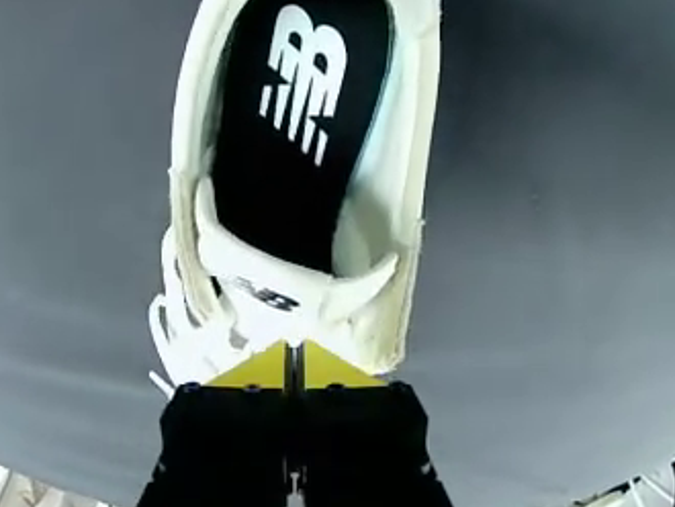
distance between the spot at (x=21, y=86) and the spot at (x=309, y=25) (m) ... 0.160
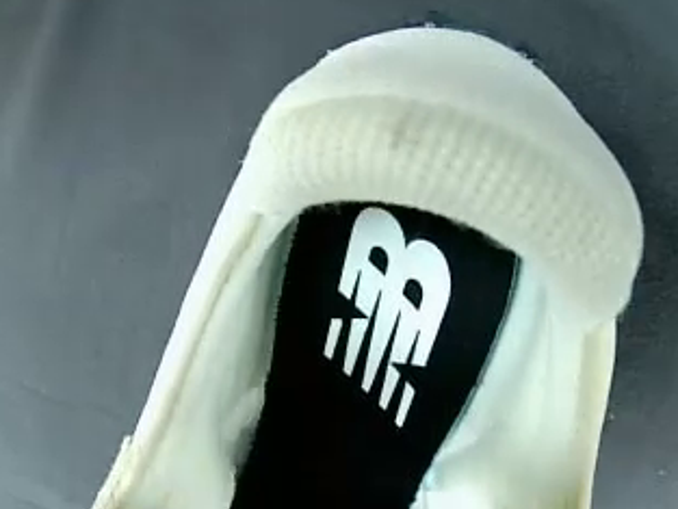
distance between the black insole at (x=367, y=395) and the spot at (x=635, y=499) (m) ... 0.145
